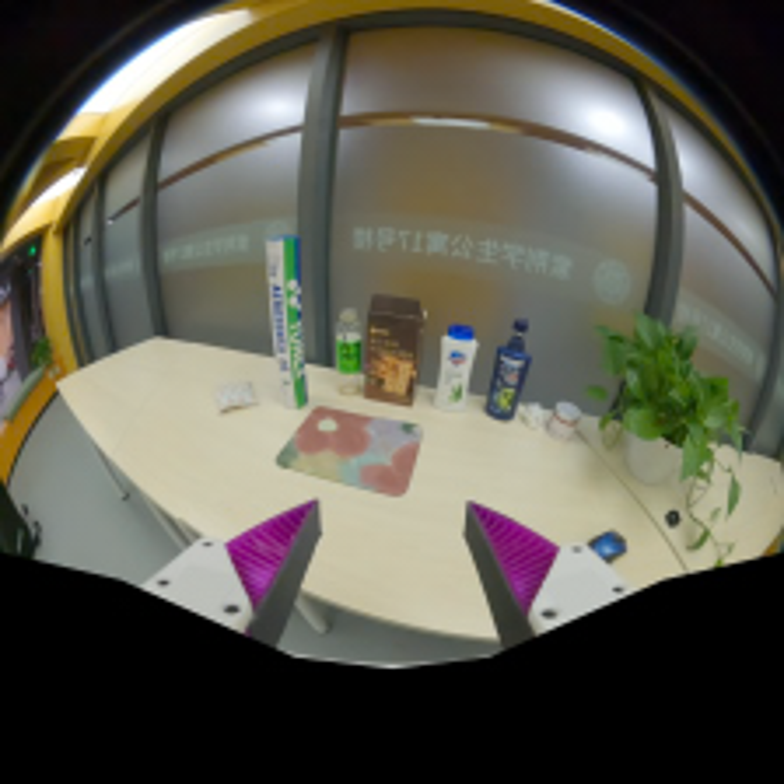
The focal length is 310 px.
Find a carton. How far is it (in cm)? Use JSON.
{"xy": [393, 351], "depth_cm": 66.7}
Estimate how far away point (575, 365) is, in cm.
76.3
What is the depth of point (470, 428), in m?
0.670
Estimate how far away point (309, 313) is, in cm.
84.7
